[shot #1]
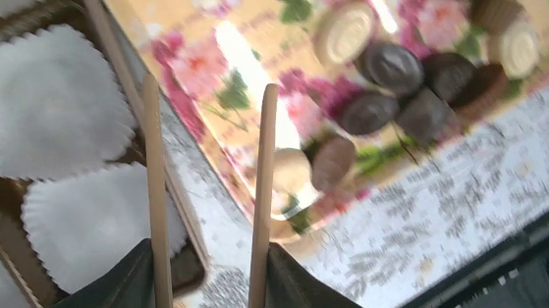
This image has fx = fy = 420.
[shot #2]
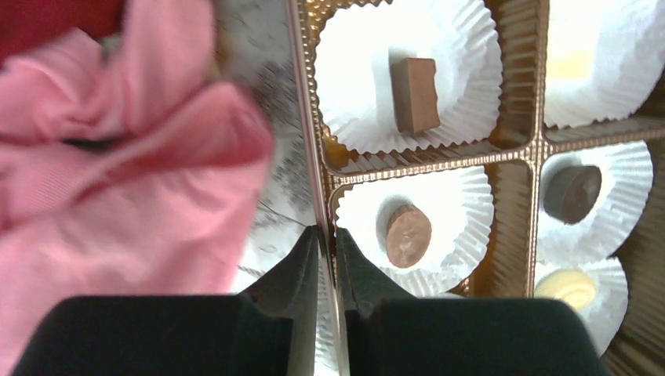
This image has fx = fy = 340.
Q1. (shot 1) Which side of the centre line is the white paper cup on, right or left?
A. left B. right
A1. A.

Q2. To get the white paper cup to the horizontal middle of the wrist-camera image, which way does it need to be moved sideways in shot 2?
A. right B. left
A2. B.

